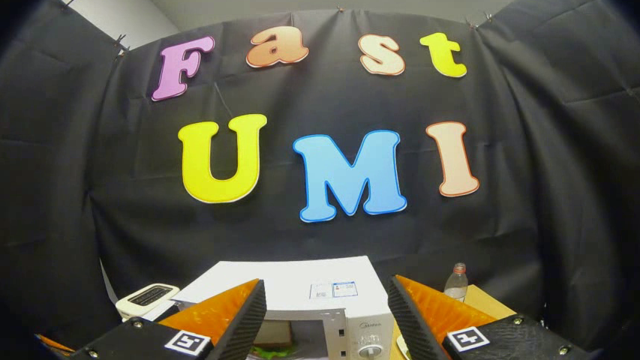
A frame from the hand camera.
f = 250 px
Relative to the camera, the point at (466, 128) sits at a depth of 752 mm.
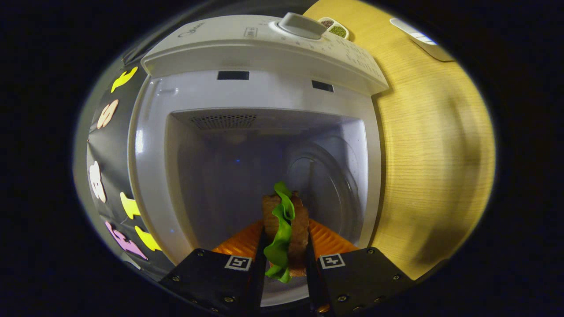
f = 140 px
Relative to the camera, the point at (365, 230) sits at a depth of 132 mm.
